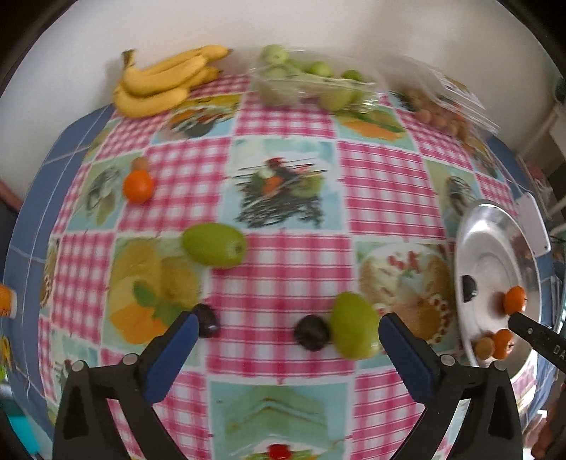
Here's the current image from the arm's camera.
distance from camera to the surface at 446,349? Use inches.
Roughly 6.1 in.

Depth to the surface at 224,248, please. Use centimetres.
It's roughly 15.4 cm from the lens.

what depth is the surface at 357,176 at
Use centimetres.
21.6 cm.

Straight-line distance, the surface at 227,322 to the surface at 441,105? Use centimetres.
Just about 38.3 cm.

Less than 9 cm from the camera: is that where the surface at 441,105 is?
No.

